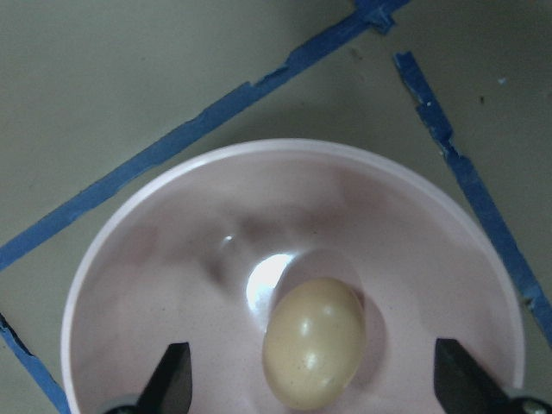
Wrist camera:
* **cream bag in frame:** False
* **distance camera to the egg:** 16 cm
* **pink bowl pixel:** (172, 258)
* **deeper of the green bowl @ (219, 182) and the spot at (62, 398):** No green bowl visible
